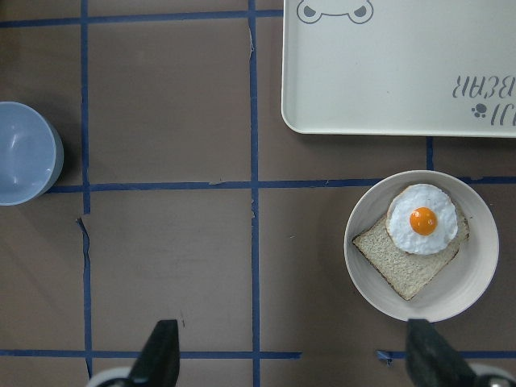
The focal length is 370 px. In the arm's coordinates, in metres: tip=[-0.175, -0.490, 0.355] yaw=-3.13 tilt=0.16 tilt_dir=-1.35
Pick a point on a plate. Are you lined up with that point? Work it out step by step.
Plate: pixel (463, 280)
Going straight down, the gripper lands at: (280, 246)
Error right in the picture ≈ 0.243 m
Error up in the picture ≈ -0.048 m
Picture right, in the arm's axes = (cos(yaw), sin(yaw)) = (cos(-3.13), sin(-3.13)) = (-1.000, -0.012)
Picture up, in the arm's axes = (-sin(yaw), cos(yaw)) = (0.012, -1.000)
Move = error right × picture right + error up × picture up = 0.243 × (-1.000, -0.012) + (-0.048) × (0.012, -1.000) = (-0.244, 0.045) m
Goal = tip + move = (-0.175, -0.490) + (-0.244, 0.045) = (-0.419, -0.445) m
Distance to move = √((-0.244)² + 0.045²) = 0.248 m
Lined up (within 0.02 m)? 0.248 ≥ 0.02, so no
